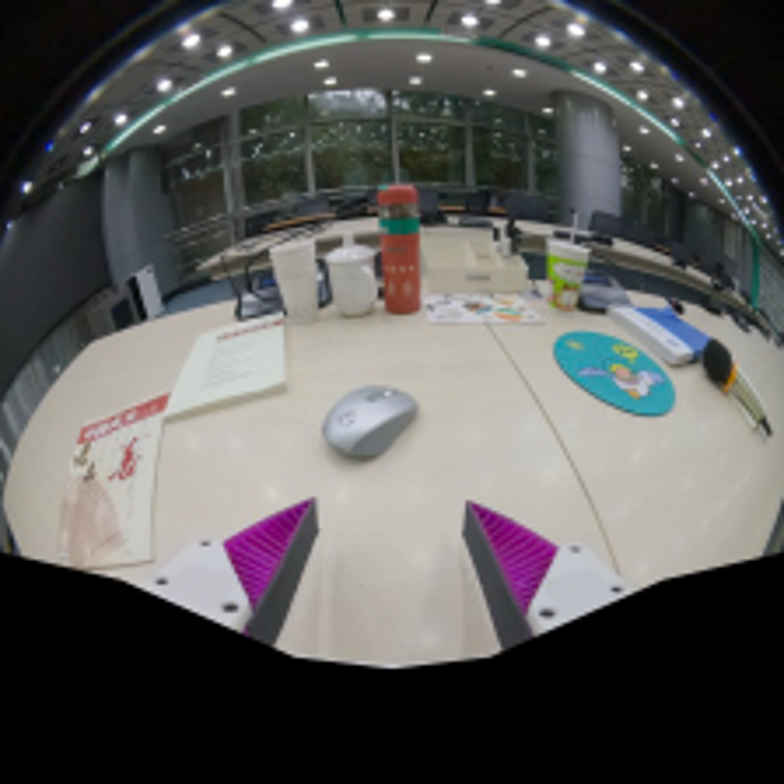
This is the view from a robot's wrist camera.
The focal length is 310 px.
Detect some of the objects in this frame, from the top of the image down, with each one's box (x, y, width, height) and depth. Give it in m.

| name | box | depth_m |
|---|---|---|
| red bottle | [378, 186, 42, 129] | 0.411 |
| beige box | [420, 231, 108, 63] | 0.607 |
| white cup | [270, 238, 48, 88] | 0.450 |
| white ceramic mug | [326, 238, 52, 77] | 0.460 |
| green and white cup | [546, 238, 46, 74] | 0.444 |
| sticker sheet | [424, 294, 118, 32] | 0.530 |
| white paper notebook | [164, 315, 123, 105] | 0.408 |
| teal round mouse pad | [553, 332, 123, 84] | 0.352 |
| silver computer mouse | [322, 385, 94, 73] | 0.266 |

